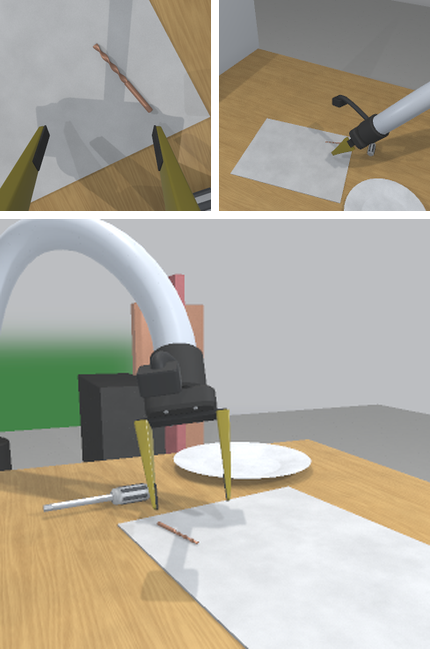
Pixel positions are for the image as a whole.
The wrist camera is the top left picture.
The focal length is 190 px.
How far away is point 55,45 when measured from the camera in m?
0.152

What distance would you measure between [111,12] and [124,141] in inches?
3.95

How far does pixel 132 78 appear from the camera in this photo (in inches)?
5.79

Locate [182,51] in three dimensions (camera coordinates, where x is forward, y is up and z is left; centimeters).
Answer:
(13.9, 4.0, -5.7)

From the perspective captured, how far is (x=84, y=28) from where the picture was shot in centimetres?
14.5

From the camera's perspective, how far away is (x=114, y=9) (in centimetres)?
13.9

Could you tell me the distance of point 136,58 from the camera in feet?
0.471

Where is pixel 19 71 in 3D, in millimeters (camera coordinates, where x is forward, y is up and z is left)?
(162, 28, 72)

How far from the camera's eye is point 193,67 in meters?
0.140

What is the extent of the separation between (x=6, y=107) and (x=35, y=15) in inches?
3.20

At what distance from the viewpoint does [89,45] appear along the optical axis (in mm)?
148

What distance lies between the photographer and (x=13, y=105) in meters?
0.170

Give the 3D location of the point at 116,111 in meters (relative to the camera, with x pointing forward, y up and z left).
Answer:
(0.155, -0.005, -0.009)

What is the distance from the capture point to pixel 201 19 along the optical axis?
133 mm
